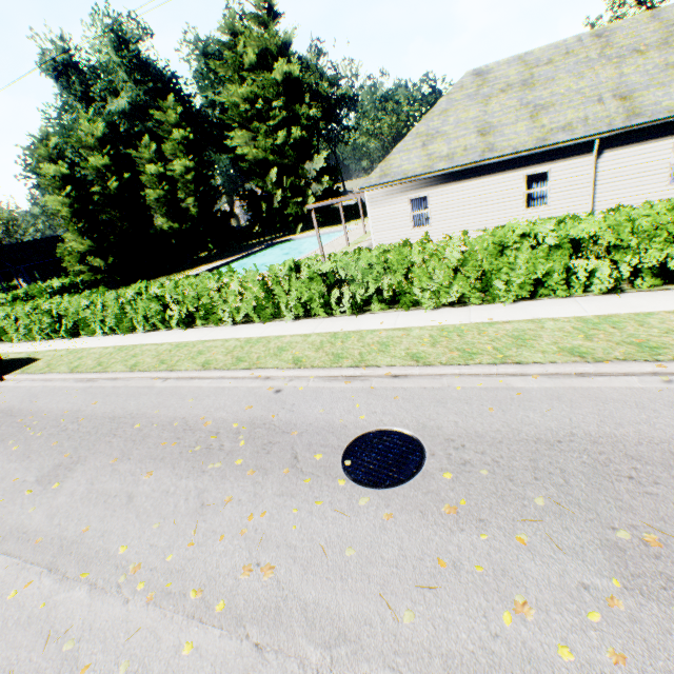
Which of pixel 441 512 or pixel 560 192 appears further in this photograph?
pixel 560 192

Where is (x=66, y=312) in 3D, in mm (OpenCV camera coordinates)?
(-11191, -1025, 13961)

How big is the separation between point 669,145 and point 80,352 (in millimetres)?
23378

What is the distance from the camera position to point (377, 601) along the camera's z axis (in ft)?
9.77

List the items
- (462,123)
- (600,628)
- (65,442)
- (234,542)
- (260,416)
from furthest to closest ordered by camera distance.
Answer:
(462,123), (65,442), (260,416), (234,542), (600,628)

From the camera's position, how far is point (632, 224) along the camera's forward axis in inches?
271

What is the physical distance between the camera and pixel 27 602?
3.67 meters

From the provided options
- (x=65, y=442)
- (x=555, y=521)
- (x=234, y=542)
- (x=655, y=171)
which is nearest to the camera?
(x=555, y=521)

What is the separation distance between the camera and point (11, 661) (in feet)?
10.3

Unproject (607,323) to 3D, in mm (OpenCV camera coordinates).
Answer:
(5091, -248, 6352)

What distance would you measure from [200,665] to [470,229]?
17326 mm

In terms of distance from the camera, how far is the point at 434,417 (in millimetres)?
5094

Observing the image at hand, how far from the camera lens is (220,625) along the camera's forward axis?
3068mm

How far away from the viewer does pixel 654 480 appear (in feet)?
11.4

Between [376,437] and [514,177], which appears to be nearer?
[376,437]

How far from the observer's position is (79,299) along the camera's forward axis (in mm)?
13453

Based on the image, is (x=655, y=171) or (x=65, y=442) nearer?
(x=65, y=442)

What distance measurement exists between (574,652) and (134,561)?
14.1ft

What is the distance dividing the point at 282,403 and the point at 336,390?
105 cm

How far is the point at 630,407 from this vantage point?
4.47m

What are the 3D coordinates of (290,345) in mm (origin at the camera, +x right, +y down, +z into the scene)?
(-1202, 230, 8641)

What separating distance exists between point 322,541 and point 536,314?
6.46 metres

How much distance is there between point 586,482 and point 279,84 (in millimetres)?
45880
